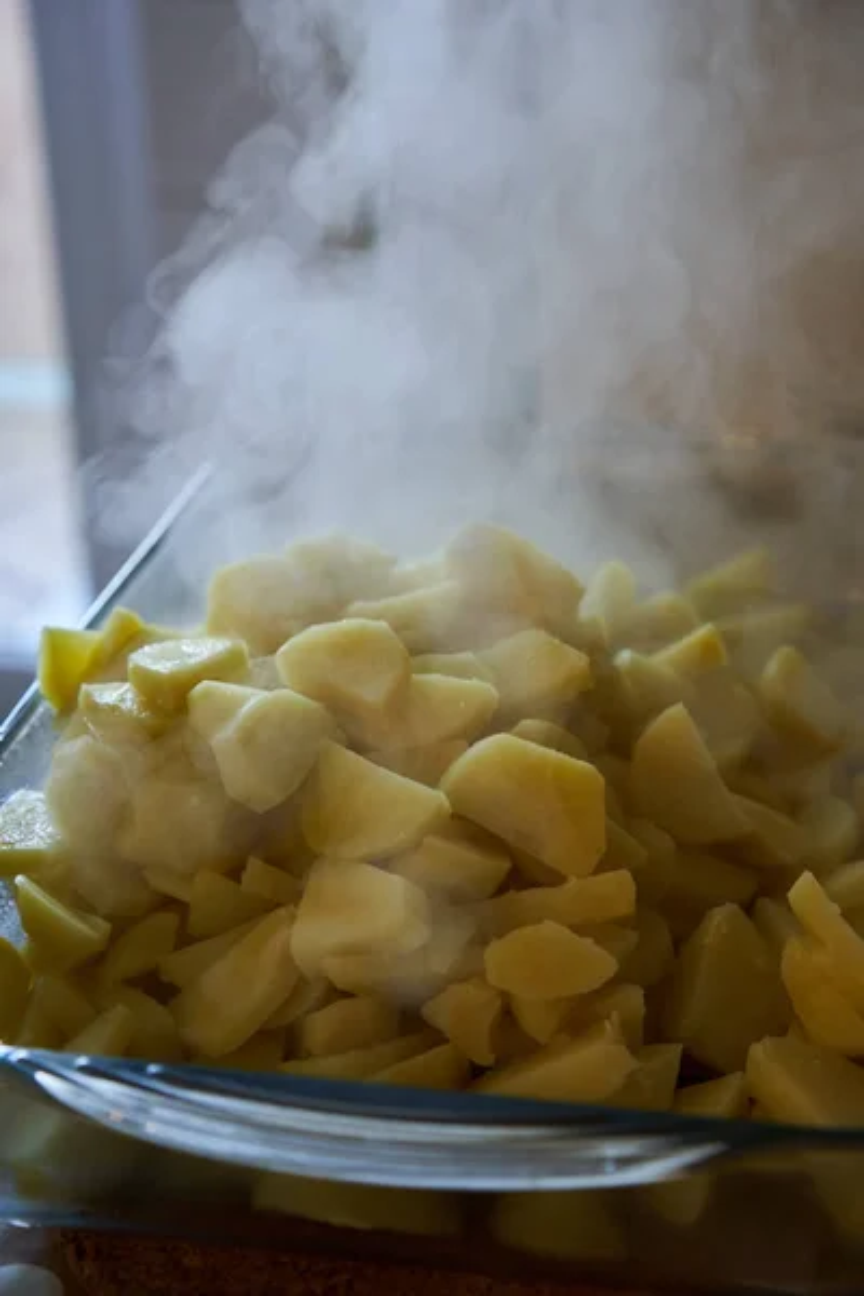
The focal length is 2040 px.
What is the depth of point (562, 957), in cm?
48.7
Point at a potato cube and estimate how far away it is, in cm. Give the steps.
Location: (724, 990)
Edges: (716, 1070), (733, 906)
Size in the image = √((733 − 716)² + (1070 − 906)²) = 165 px
Physical size ≈ 4.1 cm
Depth = focal length × physical size ÷ size in the image = 2040 × 4.1 ÷ 165 = 50.7 cm
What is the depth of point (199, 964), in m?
0.510
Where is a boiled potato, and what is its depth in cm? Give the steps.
Location: (532, 800)
Edges: (459, 759), (603, 841)
Size in the image = √((603 − 459)² + (841 − 759)²) = 166 px
Physical size ≈ 4.1 cm
Depth = focal length × physical size ÷ size in the image = 2040 × 4.1 ÷ 166 = 50.4 cm
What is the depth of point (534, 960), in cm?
48.6
